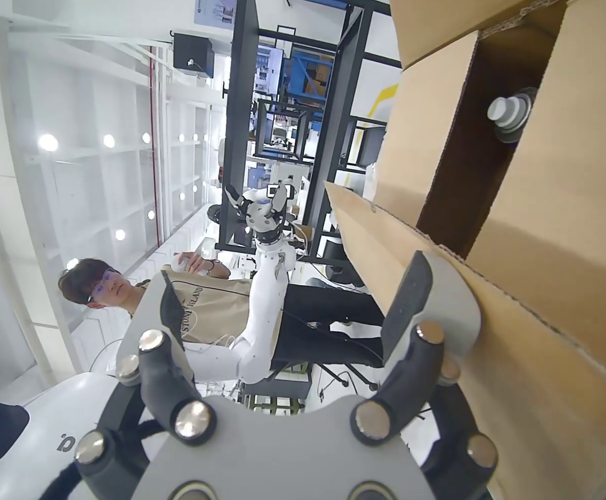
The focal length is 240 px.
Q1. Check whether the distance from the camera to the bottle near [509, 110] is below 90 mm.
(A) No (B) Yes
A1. (A) No

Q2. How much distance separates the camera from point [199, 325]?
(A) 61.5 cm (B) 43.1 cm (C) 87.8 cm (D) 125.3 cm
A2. (C) 87.8 cm

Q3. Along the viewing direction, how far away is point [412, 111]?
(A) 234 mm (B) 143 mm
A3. (A) 234 mm

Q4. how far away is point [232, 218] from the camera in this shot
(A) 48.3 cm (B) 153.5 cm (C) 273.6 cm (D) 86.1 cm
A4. (D) 86.1 cm

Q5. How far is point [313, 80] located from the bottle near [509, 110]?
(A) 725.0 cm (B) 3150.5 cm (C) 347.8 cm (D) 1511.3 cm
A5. (C) 347.8 cm

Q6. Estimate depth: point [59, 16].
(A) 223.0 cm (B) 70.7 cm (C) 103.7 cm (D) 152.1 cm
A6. (A) 223.0 cm

